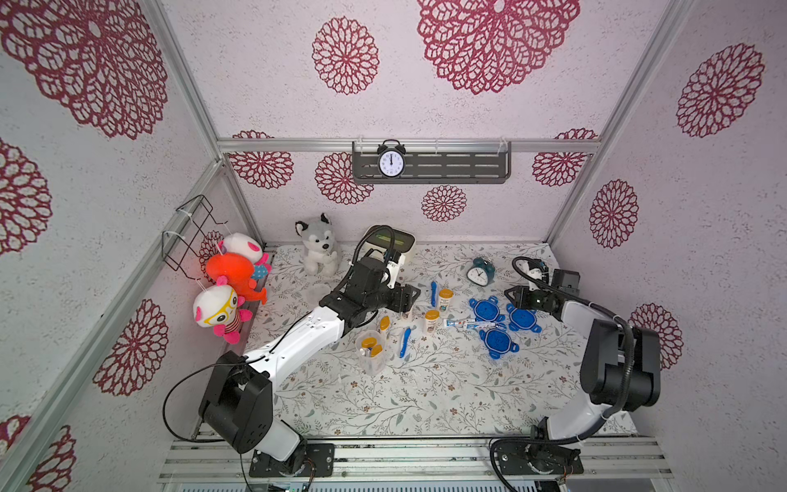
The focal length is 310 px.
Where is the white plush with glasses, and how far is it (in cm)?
(217, 305), 81.7 cm
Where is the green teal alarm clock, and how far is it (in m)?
(481, 272), 1.070 m
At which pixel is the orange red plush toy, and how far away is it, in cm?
(236, 267), 90.7 cm
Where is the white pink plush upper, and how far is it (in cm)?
(237, 243), 95.7 cm
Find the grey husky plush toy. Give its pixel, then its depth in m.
(321, 252), 1.017 m
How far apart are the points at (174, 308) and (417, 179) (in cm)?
76.9
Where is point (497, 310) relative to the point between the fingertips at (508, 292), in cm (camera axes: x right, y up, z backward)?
-1.7, -6.4, -5.6
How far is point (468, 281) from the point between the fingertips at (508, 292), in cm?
16.8
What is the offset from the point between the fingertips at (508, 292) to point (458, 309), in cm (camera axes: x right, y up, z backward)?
-14.6, -6.2, -6.8
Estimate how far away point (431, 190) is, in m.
1.108
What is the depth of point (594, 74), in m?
0.820
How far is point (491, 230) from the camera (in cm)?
125.2
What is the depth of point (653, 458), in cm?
76.9
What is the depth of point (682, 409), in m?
0.719
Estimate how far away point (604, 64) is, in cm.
80.1
